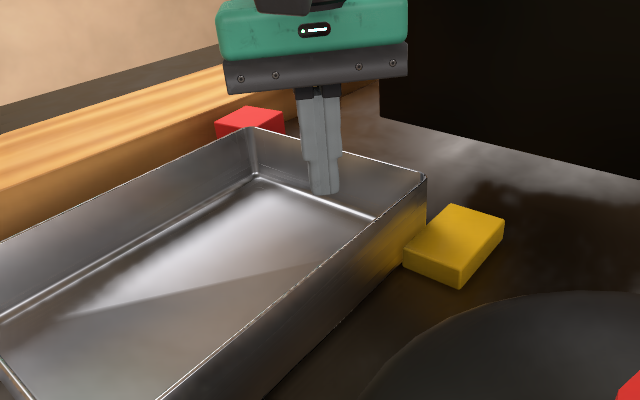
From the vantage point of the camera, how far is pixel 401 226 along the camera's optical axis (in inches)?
12.75

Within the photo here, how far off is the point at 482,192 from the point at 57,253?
13.24 inches

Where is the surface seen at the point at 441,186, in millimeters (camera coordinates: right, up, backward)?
(108, 12, -431)

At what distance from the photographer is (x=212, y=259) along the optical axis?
361 mm

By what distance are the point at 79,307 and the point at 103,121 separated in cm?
24.4

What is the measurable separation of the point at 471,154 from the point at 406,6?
0.234 meters

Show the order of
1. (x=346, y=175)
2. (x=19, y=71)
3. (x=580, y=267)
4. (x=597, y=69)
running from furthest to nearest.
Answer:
(x=19, y=71) > (x=346, y=175) > (x=580, y=267) > (x=597, y=69)

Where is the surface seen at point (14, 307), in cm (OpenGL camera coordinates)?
(-20.7, -7.3, -32.7)

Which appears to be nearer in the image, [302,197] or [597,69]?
[597,69]

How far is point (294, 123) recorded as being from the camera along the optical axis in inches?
23.18

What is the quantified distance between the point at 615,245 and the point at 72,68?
3.611 m

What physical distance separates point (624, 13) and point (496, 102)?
93mm

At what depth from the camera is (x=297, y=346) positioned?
266mm

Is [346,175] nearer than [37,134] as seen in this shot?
Yes

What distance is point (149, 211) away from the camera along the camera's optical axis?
38.9 cm

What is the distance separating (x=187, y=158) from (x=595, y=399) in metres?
0.343

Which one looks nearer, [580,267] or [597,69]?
[597,69]

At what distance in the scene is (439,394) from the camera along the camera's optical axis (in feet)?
0.449

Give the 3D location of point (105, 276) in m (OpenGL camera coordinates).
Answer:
(-0.157, -0.056, -0.354)

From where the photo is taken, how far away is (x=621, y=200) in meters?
0.389

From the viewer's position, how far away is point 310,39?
0.280 metres

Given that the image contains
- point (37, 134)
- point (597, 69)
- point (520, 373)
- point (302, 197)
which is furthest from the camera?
point (37, 134)

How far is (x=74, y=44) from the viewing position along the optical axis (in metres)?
3.244
